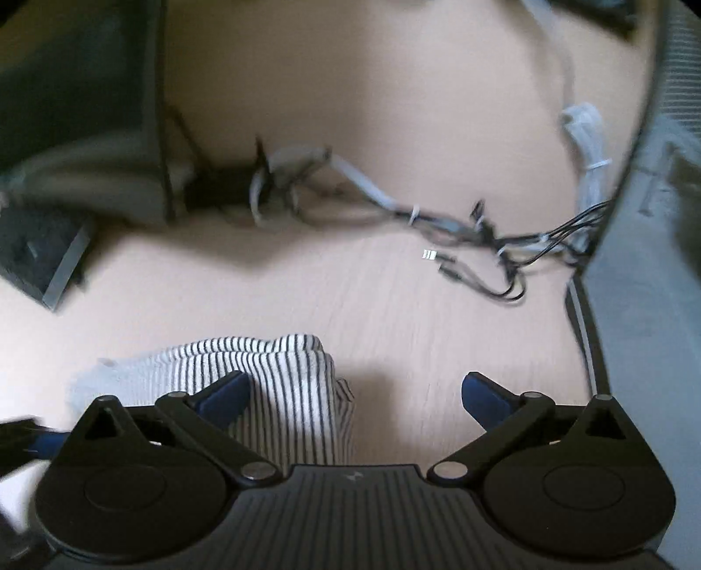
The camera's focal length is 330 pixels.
- How long would a straight line from the surface at (x=274, y=37) to the surface at (x=500, y=168) be (metres)? Number only.
= 0.303
- How long would a straight line from the surface at (x=129, y=300) to the surface at (x=371, y=109) be (metres)? Number only.
= 0.327
- How long would a straight line from the surface at (x=542, y=70) to the surface at (x=430, y=404) be (metres)? Number only.
= 0.336
- Tell me whether the surface at (x=274, y=37) is closer to the camera than the surface at (x=542, y=70).
= No
